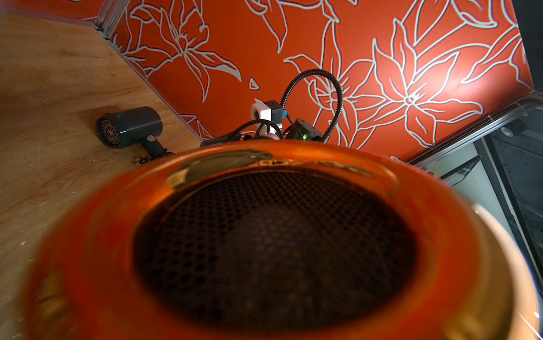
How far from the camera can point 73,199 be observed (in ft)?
1.07

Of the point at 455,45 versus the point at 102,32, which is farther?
the point at 102,32

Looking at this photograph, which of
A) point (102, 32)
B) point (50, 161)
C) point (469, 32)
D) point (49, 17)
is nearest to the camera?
point (50, 161)

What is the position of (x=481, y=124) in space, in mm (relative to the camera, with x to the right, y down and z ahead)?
(676, -122, 621)

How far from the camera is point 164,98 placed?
71.7 cm

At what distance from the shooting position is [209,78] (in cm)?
67.1

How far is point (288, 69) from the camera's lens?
0.63m

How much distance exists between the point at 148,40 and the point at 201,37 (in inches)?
7.40

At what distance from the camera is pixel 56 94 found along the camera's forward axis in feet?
1.28

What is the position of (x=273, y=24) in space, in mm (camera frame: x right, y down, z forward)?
(-5, -403, 584)

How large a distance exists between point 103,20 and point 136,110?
1.357 feet

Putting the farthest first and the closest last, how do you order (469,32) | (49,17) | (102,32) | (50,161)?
(102,32) → (469,32) → (49,17) → (50,161)

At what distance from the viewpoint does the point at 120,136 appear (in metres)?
0.40

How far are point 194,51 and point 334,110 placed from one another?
0.51 m

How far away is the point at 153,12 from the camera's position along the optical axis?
60.6 cm

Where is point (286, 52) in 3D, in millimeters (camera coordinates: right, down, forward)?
(38, -336, 612)

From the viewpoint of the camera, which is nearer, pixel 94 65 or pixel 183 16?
pixel 94 65

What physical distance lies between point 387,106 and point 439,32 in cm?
21.8

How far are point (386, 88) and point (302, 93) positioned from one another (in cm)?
27.3

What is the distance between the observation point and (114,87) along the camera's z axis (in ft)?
1.68

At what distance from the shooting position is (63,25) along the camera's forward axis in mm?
491

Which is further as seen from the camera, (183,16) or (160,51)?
(160,51)

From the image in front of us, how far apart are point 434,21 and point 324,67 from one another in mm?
314
